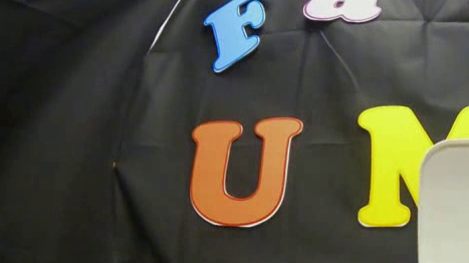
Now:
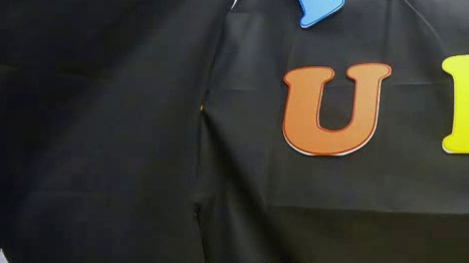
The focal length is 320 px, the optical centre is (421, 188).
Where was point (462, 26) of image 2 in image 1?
[385, 69]
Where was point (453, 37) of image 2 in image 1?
[374, 83]
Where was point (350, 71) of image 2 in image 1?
[259, 127]
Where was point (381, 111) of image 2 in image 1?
[290, 176]
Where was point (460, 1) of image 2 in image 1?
[386, 37]
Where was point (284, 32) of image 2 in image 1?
[197, 78]
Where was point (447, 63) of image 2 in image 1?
[364, 117]
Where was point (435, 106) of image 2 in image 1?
[350, 170]
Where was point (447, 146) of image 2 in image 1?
[363, 218]
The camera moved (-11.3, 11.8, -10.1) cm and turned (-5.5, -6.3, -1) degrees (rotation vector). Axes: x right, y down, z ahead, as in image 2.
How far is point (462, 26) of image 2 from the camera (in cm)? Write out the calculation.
In image 1: (385, 69)
Lens distortion: too large to triangulate
Depth ≈ 78.6 cm
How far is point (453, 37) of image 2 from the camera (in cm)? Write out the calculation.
In image 1: (374, 83)
Lens distortion: too large to triangulate
Depth ≈ 78.7 cm
